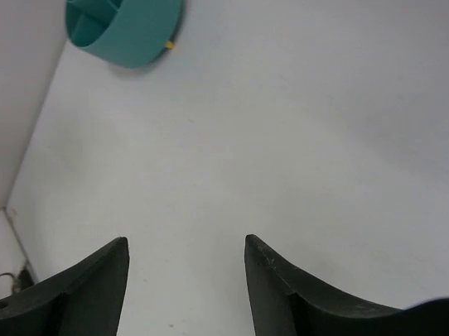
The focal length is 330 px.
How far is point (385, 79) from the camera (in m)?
0.266
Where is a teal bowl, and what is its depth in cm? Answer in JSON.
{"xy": [125, 32], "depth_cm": 37.9}
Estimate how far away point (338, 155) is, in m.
0.286
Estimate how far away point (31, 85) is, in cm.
65.5
